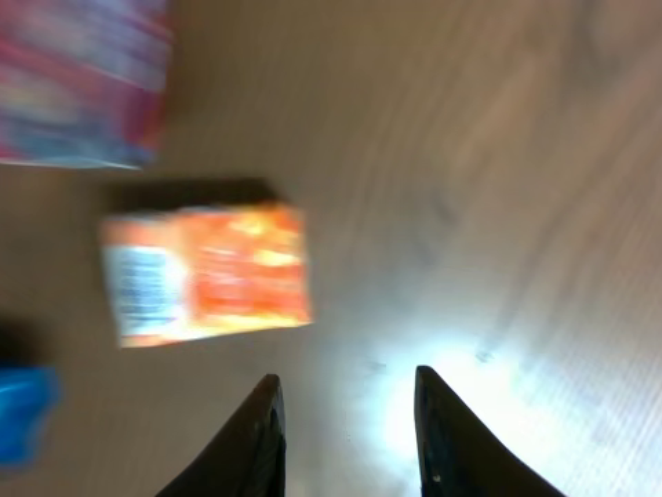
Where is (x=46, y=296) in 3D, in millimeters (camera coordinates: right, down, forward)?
(-137, 23, 215)

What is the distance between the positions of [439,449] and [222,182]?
0.179 m

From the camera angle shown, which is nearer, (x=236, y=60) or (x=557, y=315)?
(x=236, y=60)

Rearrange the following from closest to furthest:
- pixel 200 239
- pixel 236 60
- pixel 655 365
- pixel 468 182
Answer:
1. pixel 200 239
2. pixel 236 60
3. pixel 468 182
4. pixel 655 365

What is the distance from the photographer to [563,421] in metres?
0.266

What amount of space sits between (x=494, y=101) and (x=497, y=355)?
0.141 meters

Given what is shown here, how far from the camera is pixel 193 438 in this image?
235 millimetres

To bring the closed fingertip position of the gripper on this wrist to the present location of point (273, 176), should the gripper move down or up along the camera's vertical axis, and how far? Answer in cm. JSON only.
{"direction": "up", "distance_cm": 7.1}

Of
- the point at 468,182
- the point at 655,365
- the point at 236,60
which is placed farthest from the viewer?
the point at 655,365

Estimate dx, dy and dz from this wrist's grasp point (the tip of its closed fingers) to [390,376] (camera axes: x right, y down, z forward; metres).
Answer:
(0.032, 0.036, 0.151)

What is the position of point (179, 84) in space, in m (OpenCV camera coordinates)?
(-0.072, -0.078, 0.214)

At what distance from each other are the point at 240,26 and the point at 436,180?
0.125 metres

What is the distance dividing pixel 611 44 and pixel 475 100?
8.7 cm

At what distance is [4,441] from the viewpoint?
19.1 cm

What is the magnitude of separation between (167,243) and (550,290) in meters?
0.208

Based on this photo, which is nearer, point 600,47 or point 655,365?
point 600,47

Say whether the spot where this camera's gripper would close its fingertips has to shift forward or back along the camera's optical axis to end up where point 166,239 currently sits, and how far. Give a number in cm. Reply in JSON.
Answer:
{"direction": "forward", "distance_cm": 9.1}

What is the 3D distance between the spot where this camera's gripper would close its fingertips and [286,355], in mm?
145

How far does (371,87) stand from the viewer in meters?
0.229

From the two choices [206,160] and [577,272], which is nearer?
[206,160]

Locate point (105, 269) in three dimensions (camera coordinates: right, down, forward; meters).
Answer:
(-0.110, 0.010, 0.219)

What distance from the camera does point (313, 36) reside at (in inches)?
8.73

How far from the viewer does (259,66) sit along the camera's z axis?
21.9cm

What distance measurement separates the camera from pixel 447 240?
24.3 centimetres

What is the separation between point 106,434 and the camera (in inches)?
8.98

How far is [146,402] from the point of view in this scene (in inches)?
9.03
